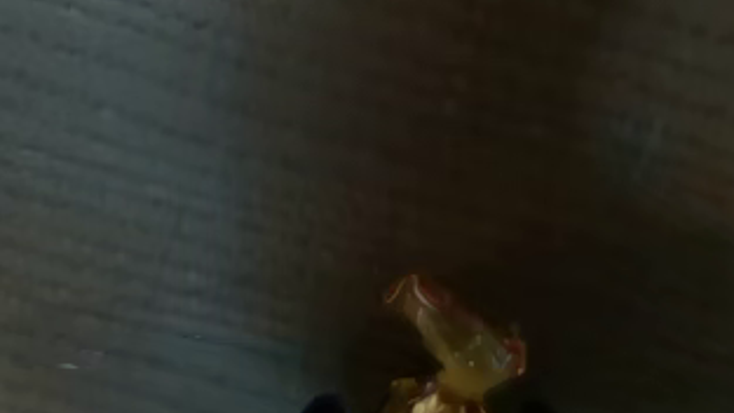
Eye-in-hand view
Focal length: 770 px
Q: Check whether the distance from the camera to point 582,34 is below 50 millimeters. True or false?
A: false
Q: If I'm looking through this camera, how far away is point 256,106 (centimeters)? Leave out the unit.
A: 9.4
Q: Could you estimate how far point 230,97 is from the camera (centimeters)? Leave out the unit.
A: 9.3
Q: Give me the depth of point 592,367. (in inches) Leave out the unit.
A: 4.1
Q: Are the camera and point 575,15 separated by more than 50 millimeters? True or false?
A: true
